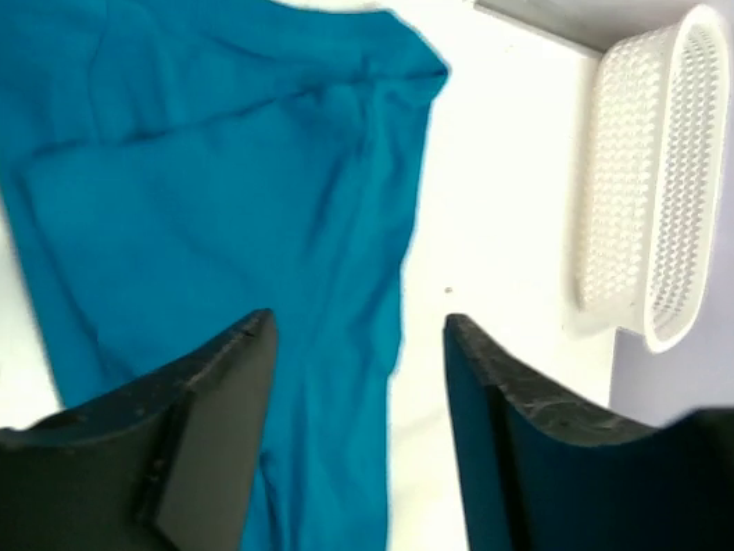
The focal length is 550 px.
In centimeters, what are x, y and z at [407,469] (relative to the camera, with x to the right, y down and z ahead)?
(3.2, 15.3, 43.0)

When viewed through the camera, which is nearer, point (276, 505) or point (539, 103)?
point (276, 505)

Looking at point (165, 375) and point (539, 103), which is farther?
point (539, 103)

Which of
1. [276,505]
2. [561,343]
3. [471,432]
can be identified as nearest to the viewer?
[471,432]

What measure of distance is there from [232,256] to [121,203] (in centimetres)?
6.2

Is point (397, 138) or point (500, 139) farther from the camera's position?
point (500, 139)

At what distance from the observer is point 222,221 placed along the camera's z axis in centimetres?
27.6

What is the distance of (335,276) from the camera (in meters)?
0.335

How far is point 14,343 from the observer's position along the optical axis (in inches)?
8.73

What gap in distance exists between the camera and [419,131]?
14.11 inches

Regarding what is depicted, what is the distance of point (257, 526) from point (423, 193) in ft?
0.792

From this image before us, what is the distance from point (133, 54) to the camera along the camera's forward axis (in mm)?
231

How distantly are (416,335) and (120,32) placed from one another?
0.903 ft

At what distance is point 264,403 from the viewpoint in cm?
13.3

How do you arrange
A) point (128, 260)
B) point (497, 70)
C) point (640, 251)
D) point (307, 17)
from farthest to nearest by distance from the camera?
point (640, 251), point (497, 70), point (307, 17), point (128, 260)

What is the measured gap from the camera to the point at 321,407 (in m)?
0.341

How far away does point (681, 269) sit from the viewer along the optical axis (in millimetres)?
697

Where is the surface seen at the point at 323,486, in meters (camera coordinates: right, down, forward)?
(-0.028, 0.138, 0.360)

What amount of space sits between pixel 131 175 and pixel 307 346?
13.9 centimetres

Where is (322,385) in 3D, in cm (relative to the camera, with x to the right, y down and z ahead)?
(-2.7, 6.8, 33.9)

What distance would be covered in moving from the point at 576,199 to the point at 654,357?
1.092 ft

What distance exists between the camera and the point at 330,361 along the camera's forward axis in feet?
1.120

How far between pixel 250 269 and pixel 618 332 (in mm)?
607
